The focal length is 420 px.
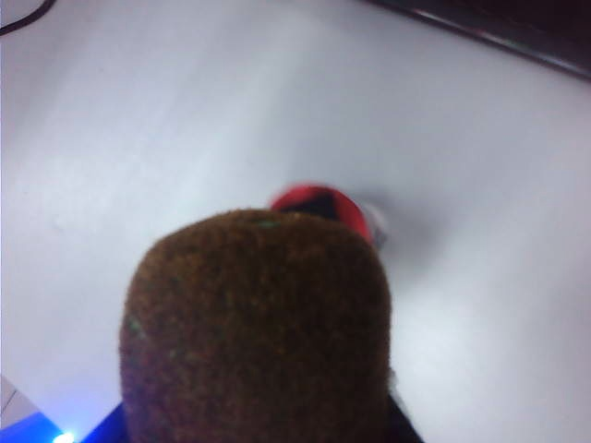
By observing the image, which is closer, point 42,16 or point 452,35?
point 452,35

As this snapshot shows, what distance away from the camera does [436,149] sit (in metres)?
0.219

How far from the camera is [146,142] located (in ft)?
0.841

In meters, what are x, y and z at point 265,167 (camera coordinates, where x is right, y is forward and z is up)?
(-0.020, 0.241, 0.030)

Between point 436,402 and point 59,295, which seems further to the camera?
point 59,295

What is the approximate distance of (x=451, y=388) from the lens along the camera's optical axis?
0.740 feet

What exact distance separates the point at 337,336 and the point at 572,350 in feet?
0.648

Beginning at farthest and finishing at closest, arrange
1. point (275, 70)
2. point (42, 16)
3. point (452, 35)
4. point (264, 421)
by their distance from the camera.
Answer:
1. point (42, 16)
2. point (275, 70)
3. point (452, 35)
4. point (264, 421)

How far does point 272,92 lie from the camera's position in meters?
0.237

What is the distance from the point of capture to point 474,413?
224 mm

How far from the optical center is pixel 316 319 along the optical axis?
6.9 centimetres

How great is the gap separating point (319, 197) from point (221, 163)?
8.9cm

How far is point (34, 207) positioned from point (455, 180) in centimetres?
26.2

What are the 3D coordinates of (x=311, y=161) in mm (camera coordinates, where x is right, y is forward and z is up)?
(6, 234, 33)

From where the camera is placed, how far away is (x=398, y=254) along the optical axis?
0.227 metres

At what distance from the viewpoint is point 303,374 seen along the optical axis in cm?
6.6

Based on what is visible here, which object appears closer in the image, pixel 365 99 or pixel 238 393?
pixel 238 393

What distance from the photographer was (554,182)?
0.208 m

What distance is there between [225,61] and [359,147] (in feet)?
0.302

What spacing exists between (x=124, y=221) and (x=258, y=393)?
0.738 feet

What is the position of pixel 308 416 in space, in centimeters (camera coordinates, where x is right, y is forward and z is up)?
(0.1, 6.6, -3.1)

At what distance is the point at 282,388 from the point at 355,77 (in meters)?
0.193

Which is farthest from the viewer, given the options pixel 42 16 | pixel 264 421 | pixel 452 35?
pixel 42 16
